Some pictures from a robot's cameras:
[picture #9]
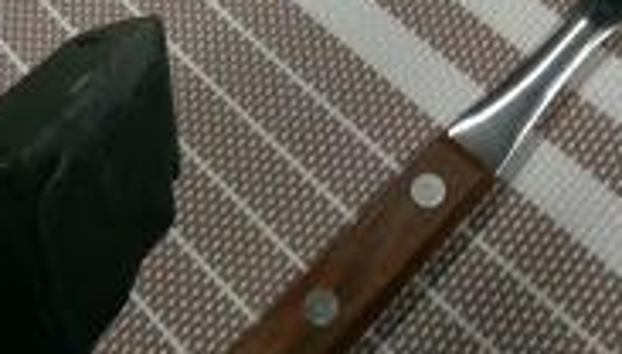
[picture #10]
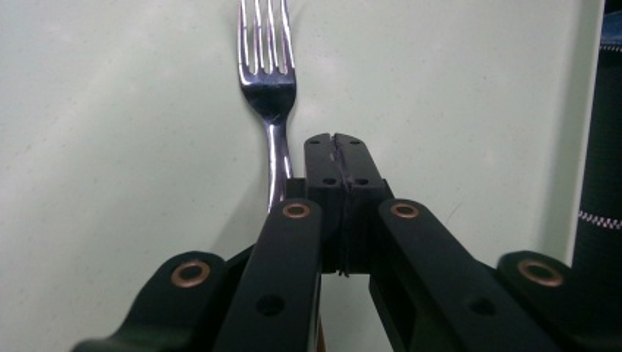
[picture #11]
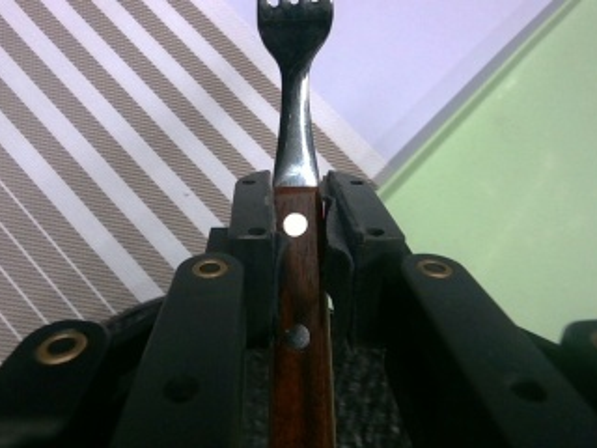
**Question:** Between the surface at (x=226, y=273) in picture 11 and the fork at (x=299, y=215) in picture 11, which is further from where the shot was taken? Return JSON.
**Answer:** {"result": "fork at (x=299, y=215) in picture 11"}

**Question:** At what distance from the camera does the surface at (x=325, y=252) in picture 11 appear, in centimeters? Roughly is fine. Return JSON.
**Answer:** {"result_cm": 9}

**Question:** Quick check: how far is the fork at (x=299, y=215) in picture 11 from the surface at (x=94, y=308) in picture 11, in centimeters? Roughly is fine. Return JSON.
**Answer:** {"result_cm": 14}

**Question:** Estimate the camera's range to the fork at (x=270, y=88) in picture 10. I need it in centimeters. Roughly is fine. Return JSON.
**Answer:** {"result_cm": 13}

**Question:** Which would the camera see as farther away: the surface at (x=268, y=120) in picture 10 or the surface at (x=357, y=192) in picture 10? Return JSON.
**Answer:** {"result": "surface at (x=268, y=120) in picture 10"}

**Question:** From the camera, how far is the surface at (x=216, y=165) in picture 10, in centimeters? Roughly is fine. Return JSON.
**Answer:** {"result_cm": 12}

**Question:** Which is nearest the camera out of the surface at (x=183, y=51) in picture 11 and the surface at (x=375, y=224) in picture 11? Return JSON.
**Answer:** {"result": "surface at (x=375, y=224) in picture 11"}

